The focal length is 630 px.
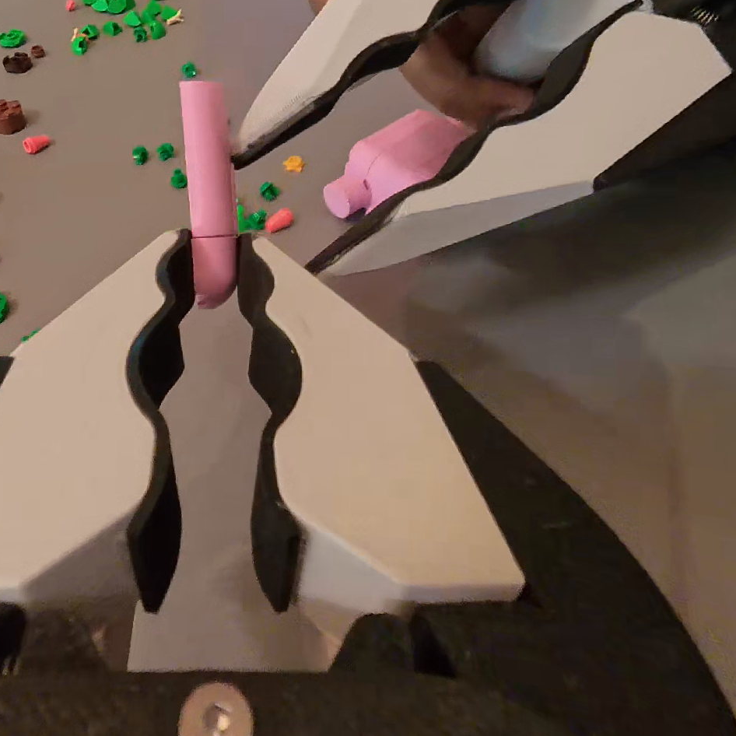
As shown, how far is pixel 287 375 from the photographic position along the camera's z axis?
0.320ft

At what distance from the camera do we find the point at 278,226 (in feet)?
0.844

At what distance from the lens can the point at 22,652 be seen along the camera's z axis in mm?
57

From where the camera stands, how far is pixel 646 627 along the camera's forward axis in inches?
2.84

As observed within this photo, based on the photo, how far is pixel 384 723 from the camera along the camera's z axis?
0.182 ft

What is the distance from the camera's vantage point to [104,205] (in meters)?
0.257

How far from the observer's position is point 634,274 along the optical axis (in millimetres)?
272
